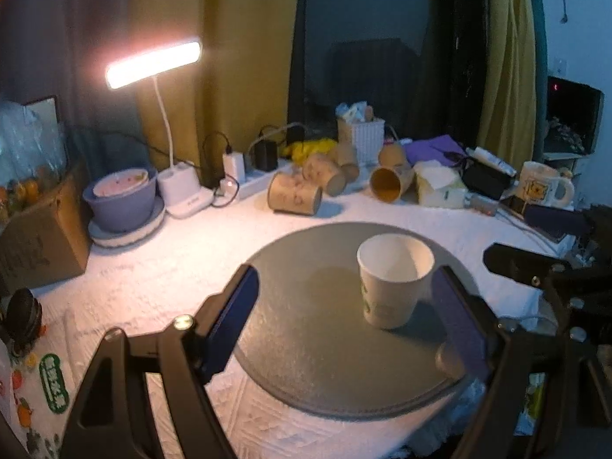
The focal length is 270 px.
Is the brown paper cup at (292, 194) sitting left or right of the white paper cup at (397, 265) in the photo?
left

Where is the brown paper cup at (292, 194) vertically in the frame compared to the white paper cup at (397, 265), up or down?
up

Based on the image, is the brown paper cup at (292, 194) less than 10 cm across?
yes

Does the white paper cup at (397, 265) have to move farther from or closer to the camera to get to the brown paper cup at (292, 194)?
farther

